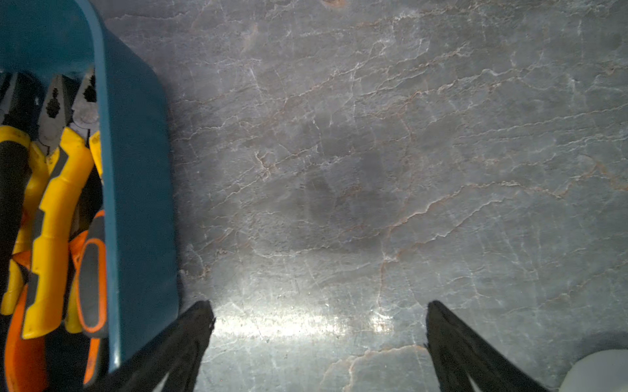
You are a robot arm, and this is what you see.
Give the depth of point (x=507, y=274) relative to the camera. Give it in millimeters. Roughly is fine. Tell me briefly.
Point (x=507, y=274) lies at roughly 164 mm from the camera.

Camera-to-point (x=497, y=62) range, in millimeters? Roughly is fine. Tell me briefly.
The distance between the lens and point (x=497, y=62) is 174 mm.

Camera-to-point (x=143, y=116) range, in millimeters? Roughly is fine. Answer in a sentence.
From the look of it, point (x=143, y=116) is 148 mm from the camera.

Seen from the camera, which is farther off, point (x=107, y=191) or point (x=516, y=103)? Answer in a sentence.
Depth comparison of point (x=107, y=191) and point (x=516, y=103): the farther is point (x=516, y=103).

distance from camera to point (x=188, y=125), in millimeters? Roughly is fine. Answer in a sentence.
Seen from the camera, point (x=188, y=125) lies at a depth of 181 mm.

